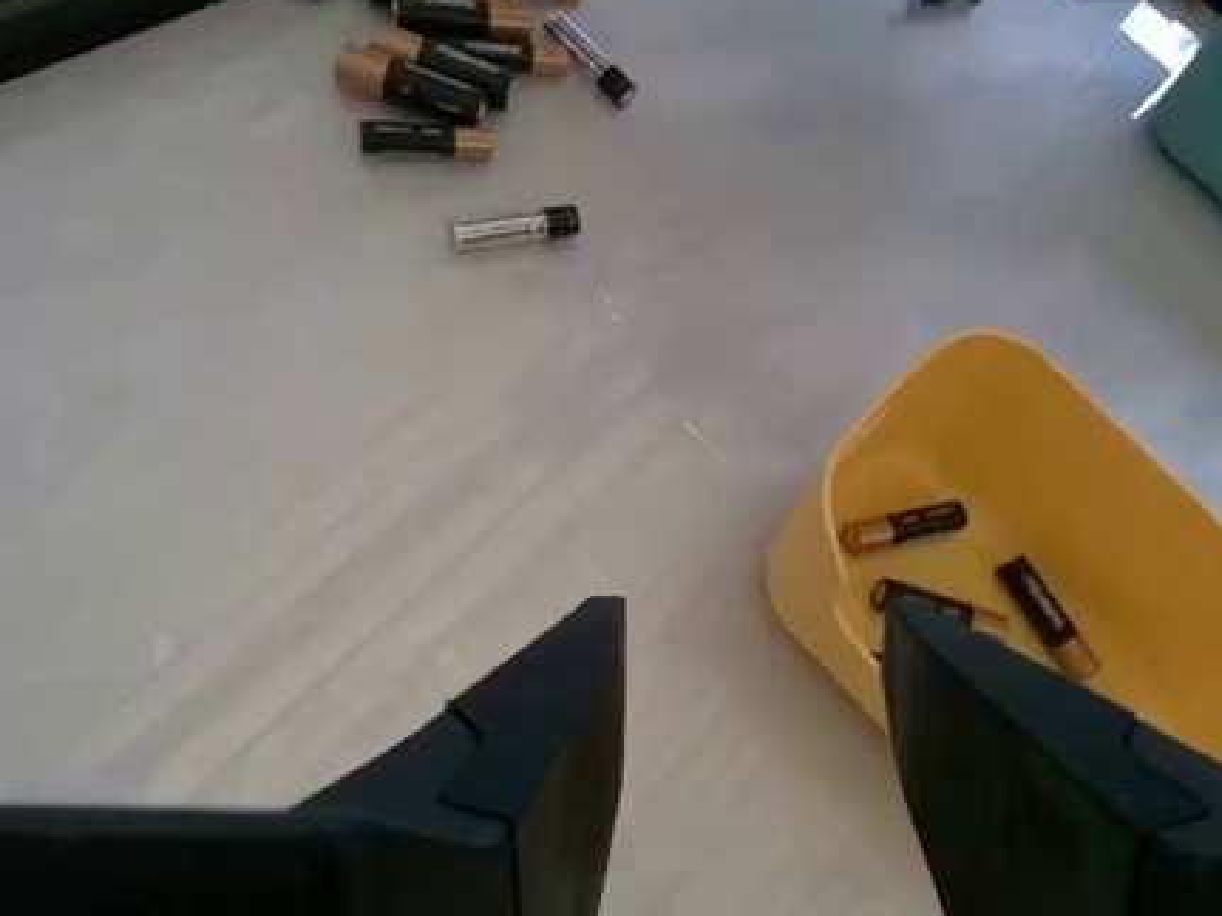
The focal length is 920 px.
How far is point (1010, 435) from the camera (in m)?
0.28
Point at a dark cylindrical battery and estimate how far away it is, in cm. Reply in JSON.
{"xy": [381, 77], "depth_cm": 30.3}
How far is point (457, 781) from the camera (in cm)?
6.4
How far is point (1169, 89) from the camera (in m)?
0.43
